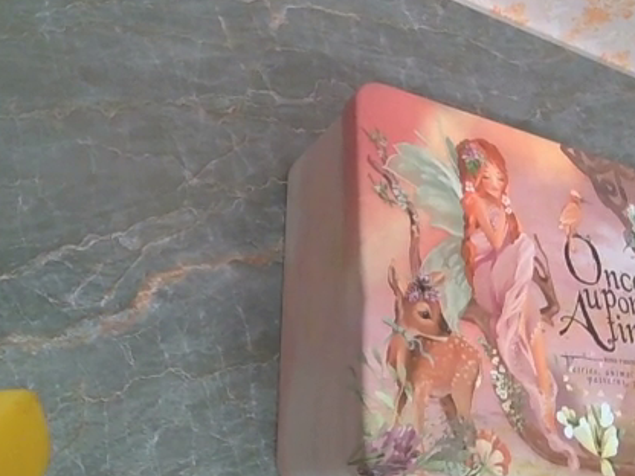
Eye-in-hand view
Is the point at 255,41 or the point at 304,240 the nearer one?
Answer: point at 304,240
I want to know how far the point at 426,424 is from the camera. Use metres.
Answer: 0.231
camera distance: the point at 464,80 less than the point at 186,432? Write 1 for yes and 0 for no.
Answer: 0
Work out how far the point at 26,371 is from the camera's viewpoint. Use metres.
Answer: 0.253
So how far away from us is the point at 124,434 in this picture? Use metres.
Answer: 0.262
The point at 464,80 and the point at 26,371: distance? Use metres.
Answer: 0.350
